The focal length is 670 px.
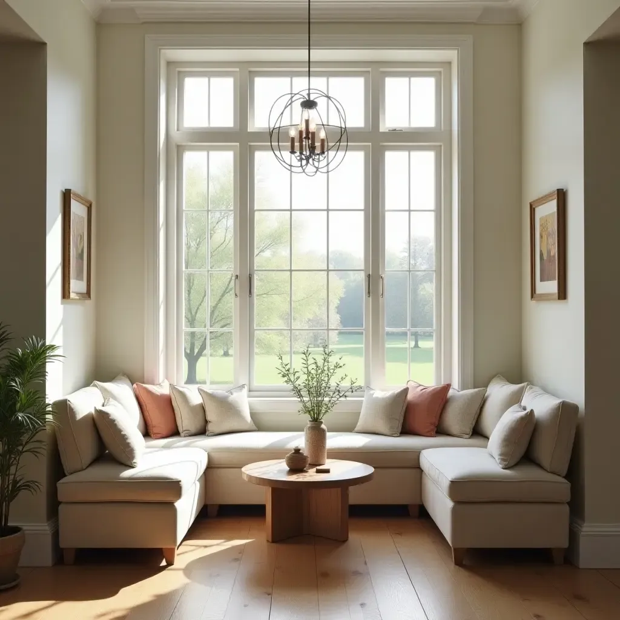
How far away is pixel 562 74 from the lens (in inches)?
169

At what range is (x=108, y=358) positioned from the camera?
5.09m

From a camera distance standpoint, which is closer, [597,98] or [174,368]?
[597,98]

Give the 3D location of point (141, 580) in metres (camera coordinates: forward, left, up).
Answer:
(3.58, 0.90, -1.45)

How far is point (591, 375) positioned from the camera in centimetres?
389

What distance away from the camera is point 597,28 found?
3.73 metres

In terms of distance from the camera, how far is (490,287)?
203 inches

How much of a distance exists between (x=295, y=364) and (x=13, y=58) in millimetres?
2911

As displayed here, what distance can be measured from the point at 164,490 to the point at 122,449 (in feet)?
1.23

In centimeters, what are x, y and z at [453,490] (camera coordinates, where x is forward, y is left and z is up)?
(381, -82, -103)

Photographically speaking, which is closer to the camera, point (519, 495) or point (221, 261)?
point (519, 495)

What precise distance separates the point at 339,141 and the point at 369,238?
1.01m

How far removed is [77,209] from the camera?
4.51m

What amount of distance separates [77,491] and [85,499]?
0.22 ft

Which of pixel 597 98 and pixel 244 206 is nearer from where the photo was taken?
pixel 597 98

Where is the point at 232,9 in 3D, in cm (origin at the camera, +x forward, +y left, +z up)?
(502, 58, 225)

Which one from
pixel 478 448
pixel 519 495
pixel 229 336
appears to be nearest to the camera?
pixel 519 495

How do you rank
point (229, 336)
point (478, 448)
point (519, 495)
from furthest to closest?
point (229, 336) > point (478, 448) > point (519, 495)

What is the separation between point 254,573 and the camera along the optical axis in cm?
365

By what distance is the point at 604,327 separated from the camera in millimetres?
3896

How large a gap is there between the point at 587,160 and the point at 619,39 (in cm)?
71

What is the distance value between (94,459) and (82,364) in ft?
2.82

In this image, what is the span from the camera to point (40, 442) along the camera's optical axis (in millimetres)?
3871
